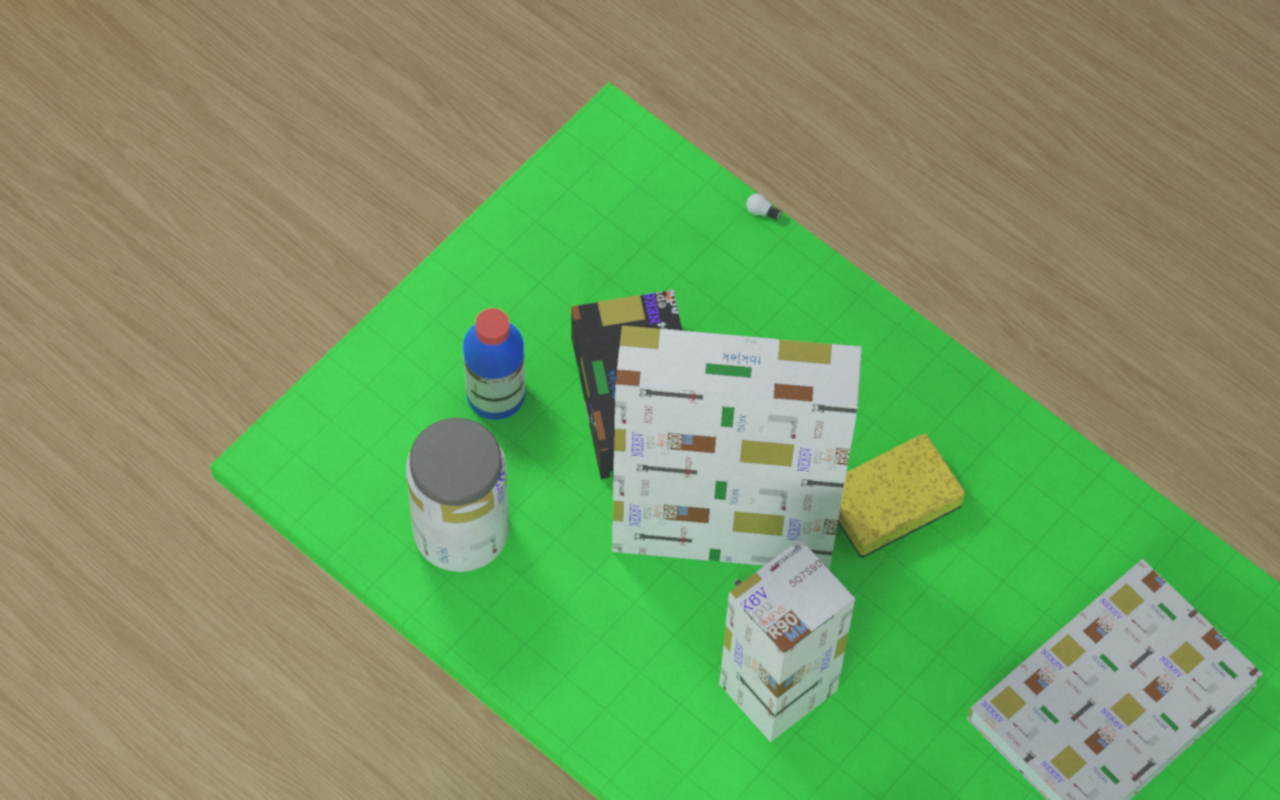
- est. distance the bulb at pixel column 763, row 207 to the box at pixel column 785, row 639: 0.55 m
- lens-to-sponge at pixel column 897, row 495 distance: 2.83 m
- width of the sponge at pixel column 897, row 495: 0.07 m
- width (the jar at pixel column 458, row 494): 0.08 m
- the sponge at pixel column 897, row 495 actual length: 0.11 m
